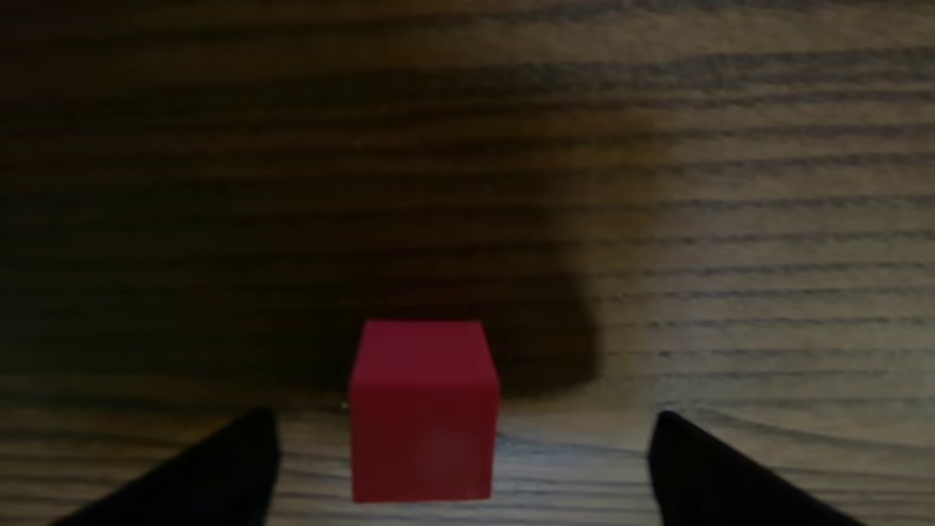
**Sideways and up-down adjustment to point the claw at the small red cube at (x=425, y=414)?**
Needs 5 millimetres left and 18 millimetres up to point at the small red cube at (x=425, y=414).

